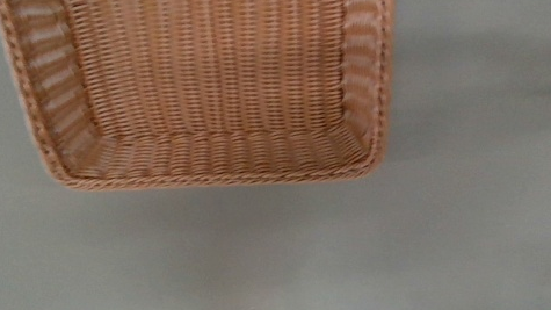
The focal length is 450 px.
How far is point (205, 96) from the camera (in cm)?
47.9
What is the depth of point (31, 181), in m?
0.516
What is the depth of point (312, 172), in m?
0.457
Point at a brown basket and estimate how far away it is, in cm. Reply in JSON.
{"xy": [188, 50], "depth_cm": 45.8}
